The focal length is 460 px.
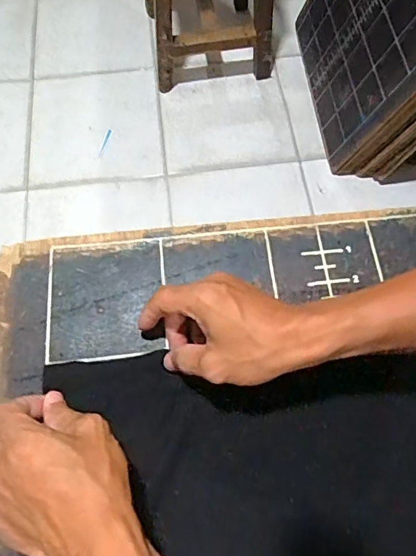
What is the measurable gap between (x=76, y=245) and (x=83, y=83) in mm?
1212

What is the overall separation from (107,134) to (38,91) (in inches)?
13.86

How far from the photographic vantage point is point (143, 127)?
4.485 feet

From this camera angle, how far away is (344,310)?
13.43 inches

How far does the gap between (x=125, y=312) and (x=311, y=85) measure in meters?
1.260

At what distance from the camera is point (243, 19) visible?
5.148 ft

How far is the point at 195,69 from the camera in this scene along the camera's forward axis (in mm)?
1427

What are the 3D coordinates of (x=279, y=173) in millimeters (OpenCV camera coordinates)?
(211, -317, 1344)

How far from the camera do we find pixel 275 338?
345 millimetres

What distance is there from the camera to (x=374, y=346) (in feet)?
1.125

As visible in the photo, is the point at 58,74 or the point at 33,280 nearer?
the point at 33,280

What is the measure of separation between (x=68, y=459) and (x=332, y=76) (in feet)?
4.101

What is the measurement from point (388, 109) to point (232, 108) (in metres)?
0.538

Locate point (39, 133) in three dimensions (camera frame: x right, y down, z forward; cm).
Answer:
(-53.2, -45.6, 139.1)

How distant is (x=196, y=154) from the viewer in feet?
4.435

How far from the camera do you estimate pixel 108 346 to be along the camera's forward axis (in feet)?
1.380

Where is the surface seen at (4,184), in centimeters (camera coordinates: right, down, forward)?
(-60.8, -28.4, 135.4)

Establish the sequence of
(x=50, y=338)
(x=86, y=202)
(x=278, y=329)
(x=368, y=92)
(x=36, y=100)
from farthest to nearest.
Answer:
1. (x=36, y=100)
2. (x=86, y=202)
3. (x=368, y=92)
4. (x=50, y=338)
5. (x=278, y=329)

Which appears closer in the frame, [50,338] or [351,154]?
[50,338]

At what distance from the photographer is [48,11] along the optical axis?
1.438 metres

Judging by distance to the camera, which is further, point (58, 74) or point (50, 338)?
point (58, 74)

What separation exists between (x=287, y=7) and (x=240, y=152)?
65.7 centimetres

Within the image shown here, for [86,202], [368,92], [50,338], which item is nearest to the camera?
[50,338]
